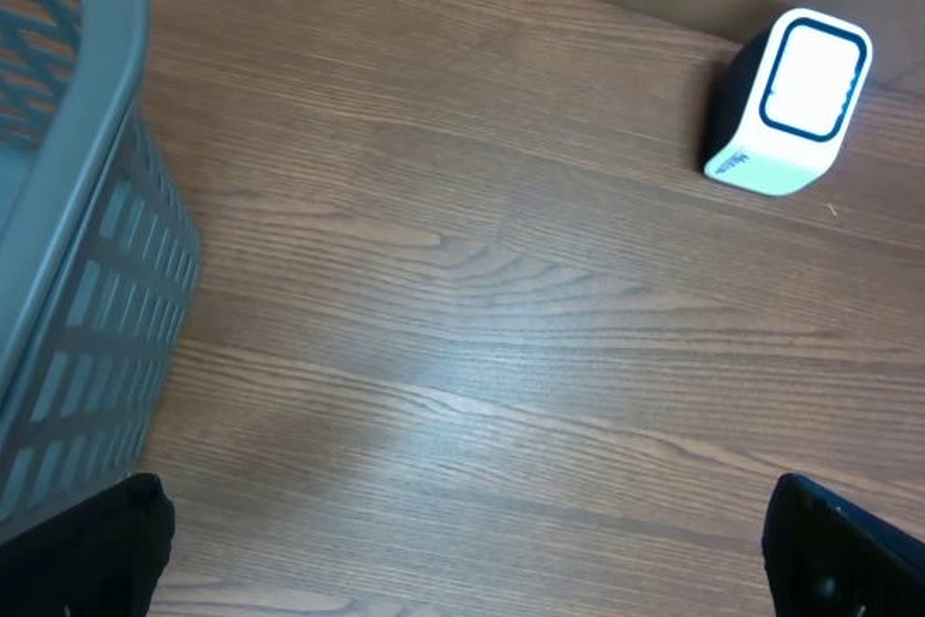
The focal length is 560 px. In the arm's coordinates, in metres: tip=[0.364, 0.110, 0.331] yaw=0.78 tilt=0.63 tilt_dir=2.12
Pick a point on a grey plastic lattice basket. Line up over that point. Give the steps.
Grey plastic lattice basket: at (47, 245)
Going straight down, the gripper lands at: (367, 422)
Error right in the picture ≈ -0.103 m
Error up in the picture ≈ 0.061 m
Picture right, in the arm's axes = (cos(yaw), sin(yaw)) = (cos(0.78), sin(0.78)) = (0.711, 0.703)
Picture up, in the arm's axes = (-sin(yaw), cos(yaw)) = (-0.703, 0.711)
Move = error right × picture right + error up × picture up = -0.103 × (0.711, 0.703) + 0.061 × (-0.703, 0.711) = (-0.116, -0.029) m
Goal = tip + move = (0.364, 0.110) + (-0.116, -0.029) = (0.248, 0.081) m
Distance to move = √((-0.116)² + (-0.029)²) = 0.120 m
Lined up before the move (within 0.02 m)? 0.120 ≥ 0.02, so no
